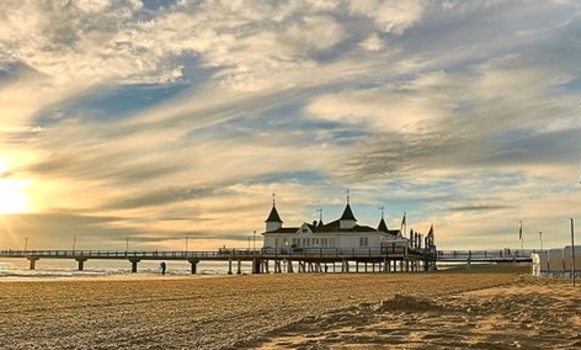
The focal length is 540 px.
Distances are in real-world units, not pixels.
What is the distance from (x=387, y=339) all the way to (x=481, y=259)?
63.6 m

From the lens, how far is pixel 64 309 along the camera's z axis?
1159 cm

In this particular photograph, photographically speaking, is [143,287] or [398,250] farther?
[398,250]

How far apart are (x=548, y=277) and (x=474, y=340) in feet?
86.6

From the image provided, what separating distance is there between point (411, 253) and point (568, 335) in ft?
175

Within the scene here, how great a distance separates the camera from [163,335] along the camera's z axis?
7.50m

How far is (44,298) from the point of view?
14844 mm

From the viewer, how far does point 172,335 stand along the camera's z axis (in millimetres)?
7476

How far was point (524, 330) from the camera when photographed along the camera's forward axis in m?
6.95

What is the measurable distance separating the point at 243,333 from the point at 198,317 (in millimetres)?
2712

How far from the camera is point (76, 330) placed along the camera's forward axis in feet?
26.9

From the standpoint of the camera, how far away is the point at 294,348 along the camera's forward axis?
5.97 metres

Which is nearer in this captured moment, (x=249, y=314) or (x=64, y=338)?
(x=64, y=338)

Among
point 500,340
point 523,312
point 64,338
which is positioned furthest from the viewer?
point 523,312

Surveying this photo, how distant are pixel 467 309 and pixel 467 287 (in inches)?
429

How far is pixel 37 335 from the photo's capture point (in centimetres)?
761

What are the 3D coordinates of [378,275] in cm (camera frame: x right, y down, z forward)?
(667, 770, 4089)

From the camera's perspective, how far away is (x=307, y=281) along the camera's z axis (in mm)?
28409

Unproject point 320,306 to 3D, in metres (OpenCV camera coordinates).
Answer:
(0.66, 2.92, 11.83)

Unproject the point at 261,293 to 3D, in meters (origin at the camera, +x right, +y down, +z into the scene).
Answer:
(-0.96, 3.91, 17.45)

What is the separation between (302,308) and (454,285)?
42.5 ft

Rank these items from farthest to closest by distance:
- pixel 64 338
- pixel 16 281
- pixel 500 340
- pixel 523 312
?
pixel 16 281 > pixel 523 312 > pixel 64 338 > pixel 500 340

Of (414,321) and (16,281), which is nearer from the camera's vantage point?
(414,321)
